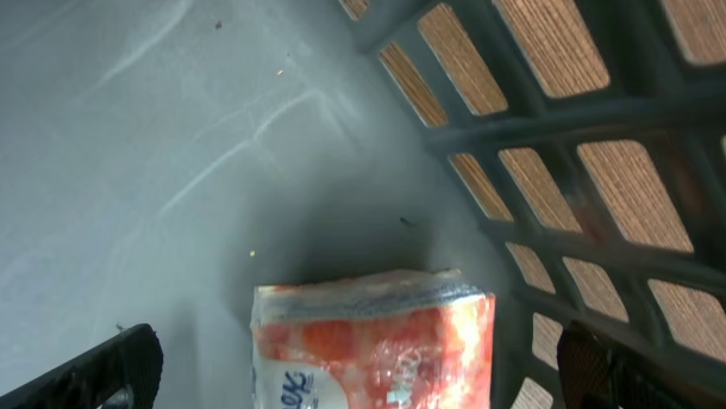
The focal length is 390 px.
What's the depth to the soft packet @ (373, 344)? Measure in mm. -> 101 mm
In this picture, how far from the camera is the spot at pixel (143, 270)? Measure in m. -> 0.118 m
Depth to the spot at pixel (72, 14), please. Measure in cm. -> 10.5 cm
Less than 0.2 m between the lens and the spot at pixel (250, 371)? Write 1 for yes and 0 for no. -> 1
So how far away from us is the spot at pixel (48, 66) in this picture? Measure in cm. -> 10.6 cm
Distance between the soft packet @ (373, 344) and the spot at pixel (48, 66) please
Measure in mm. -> 117 mm
